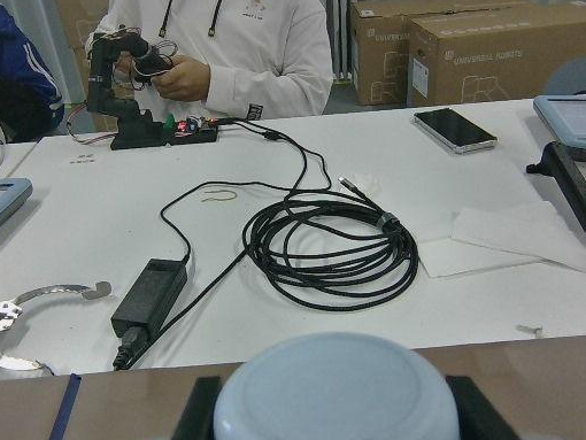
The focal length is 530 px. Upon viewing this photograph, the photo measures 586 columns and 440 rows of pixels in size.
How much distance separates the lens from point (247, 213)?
78.5cm

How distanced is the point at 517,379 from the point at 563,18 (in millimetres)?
2543

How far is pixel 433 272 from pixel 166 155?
54.2 centimetres

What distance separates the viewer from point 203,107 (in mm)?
1188

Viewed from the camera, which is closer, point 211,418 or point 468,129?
point 211,418

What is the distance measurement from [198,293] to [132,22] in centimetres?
88.7

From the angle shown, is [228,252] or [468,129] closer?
[228,252]

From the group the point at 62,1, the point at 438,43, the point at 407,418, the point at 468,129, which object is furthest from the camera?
the point at 62,1

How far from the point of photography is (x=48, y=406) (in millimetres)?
427

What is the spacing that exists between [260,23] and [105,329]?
865mm

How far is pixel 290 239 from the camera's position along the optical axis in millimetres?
712

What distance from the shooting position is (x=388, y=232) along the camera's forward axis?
0.70 meters

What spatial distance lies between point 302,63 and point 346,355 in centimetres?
119.6

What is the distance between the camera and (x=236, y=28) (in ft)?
4.01

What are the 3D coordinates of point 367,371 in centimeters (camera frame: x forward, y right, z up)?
(13.3, 1.8, -3.8)

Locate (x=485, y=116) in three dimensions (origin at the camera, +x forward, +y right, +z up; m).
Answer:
(1.003, 0.362, 0.195)

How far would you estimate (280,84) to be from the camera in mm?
1206

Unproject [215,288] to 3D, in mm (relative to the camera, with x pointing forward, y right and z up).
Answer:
(648, -94, -83)

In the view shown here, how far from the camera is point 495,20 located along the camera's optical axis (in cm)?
252.5

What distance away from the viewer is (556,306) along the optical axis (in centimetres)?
58.5

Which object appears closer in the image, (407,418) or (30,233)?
(407,418)

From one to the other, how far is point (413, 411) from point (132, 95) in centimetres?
113.4

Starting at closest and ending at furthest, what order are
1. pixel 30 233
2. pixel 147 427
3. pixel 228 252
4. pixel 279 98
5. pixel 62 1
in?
pixel 147 427 < pixel 228 252 < pixel 30 233 < pixel 279 98 < pixel 62 1
